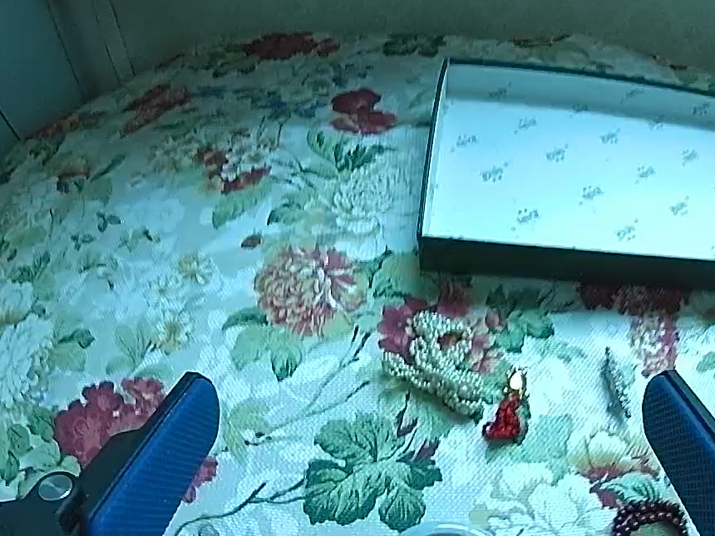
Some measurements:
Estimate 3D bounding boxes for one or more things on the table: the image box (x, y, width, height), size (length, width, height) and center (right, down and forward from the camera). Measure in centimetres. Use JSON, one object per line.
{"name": "pearl bead necklace", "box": [382, 310, 111, 108], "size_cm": [6.2, 4.9, 1.6], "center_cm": [5.0, 5.2, 28.1]}

